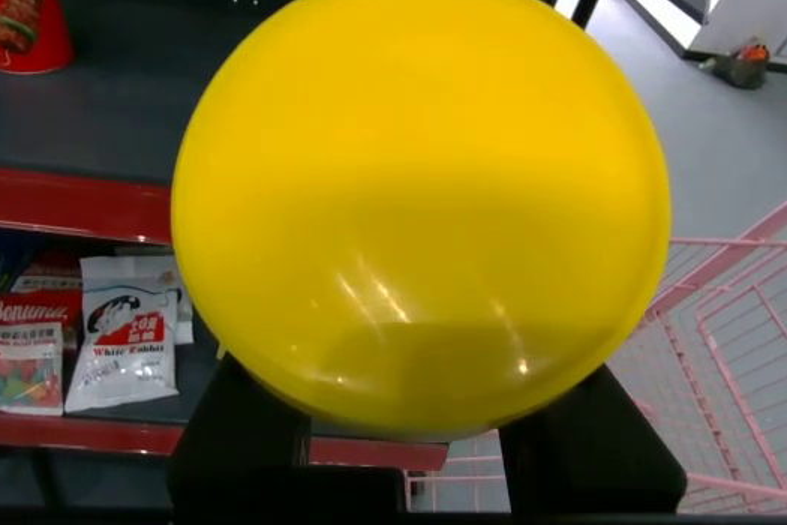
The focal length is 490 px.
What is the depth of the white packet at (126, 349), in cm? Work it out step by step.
Physical size ≈ 17.6 cm
Edges: (120, 404), (135, 279)
Size in the image = √((135 - 120)² + (404 - 279)²) = 126 px
Depth = focal length × physical size / size in the image = 490 × 17.6 / 126 = 68.4 cm
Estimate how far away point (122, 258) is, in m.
0.726
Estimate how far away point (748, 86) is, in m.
2.879
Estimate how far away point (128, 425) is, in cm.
64.1
